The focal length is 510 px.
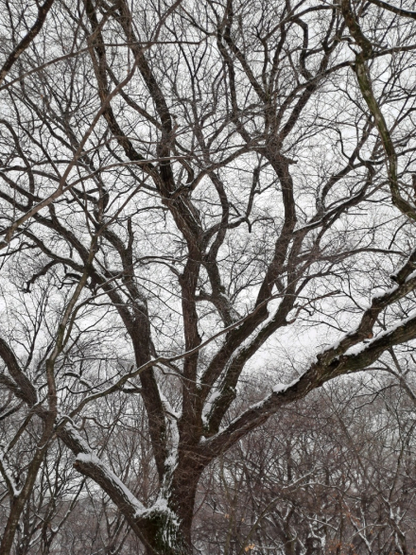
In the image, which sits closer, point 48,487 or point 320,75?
point 320,75

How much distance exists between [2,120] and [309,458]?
9861 millimetres

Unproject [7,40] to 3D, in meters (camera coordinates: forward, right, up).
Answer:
(6.13, -2.36, 2.77)

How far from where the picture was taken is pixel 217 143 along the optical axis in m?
7.10

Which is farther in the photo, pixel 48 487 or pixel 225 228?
pixel 48 487

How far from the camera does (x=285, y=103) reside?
6.07 m

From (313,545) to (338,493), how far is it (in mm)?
6210

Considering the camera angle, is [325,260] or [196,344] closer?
[325,260]

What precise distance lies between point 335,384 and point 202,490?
497 centimetres

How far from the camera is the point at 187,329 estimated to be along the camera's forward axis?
32.6 ft

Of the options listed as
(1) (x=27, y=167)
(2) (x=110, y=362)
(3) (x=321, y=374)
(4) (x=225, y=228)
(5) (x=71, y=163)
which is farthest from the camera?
(2) (x=110, y=362)

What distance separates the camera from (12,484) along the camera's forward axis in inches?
279

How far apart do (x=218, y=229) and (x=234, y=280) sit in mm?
1394

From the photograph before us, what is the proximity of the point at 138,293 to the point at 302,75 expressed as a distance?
4.47 m

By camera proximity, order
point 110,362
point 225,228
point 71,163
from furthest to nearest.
1. point 110,362
2. point 225,228
3. point 71,163

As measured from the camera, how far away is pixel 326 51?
7501 millimetres

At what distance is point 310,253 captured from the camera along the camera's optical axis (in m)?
8.03

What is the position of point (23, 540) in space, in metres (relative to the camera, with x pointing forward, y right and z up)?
(13.31, -5.08, -7.23)

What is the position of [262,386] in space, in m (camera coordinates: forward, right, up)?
(12.51, 1.34, -2.71)

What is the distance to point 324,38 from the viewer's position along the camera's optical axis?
7.66 meters

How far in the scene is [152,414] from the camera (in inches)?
370

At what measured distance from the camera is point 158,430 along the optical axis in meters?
9.46

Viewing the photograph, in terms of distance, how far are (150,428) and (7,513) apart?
55.6 ft
